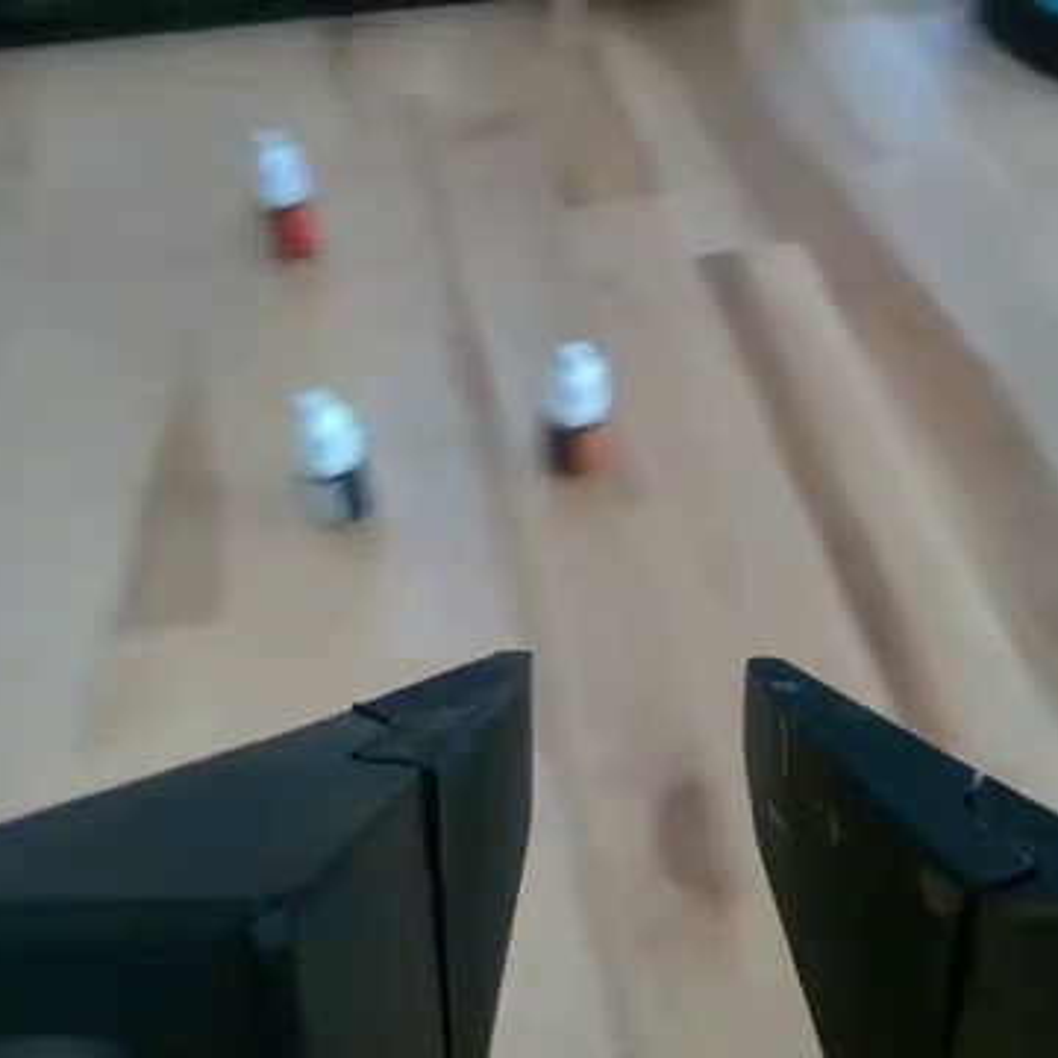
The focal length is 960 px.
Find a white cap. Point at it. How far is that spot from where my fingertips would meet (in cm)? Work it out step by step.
Where the fingertips would meet: pixel (652, 697), depth ≈ 10.9 cm
White cap: pixel (583, 371), depth ≈ 28.3 cm
Forward = object depth − fingertip depth = 28.3 − 10.9 = 17.4 cm
Right of the fingertips ≈ -0.4 cm
Down from the fingertips ≈ -6.6 cm
Straight-line distance = √(forward² + right² + down²) = √(17.4² + (-0.4)² + (-6.6)²) = 18.6 cm
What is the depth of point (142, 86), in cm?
44.6
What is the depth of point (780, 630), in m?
0.276
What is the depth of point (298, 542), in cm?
29.4
